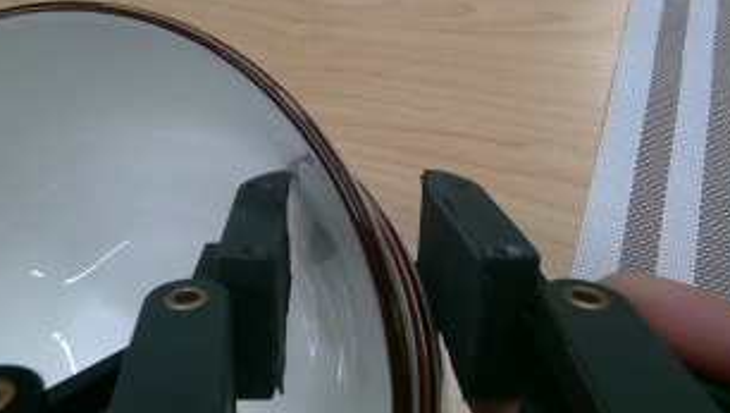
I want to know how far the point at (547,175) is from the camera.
The camera is separated from the point at (547,175) by 22.1cm.
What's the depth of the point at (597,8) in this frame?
The camera is separated from the point at (597,8) by 27.9cm.
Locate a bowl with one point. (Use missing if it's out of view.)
(46,230)
